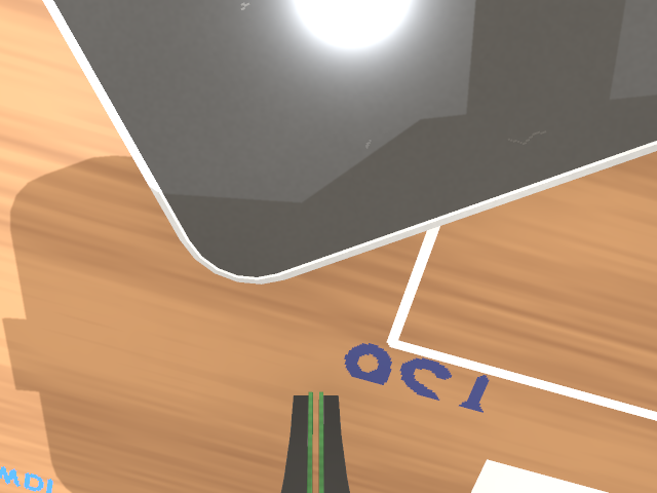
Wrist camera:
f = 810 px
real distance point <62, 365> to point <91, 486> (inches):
1
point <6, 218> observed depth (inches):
4
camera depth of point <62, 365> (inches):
5
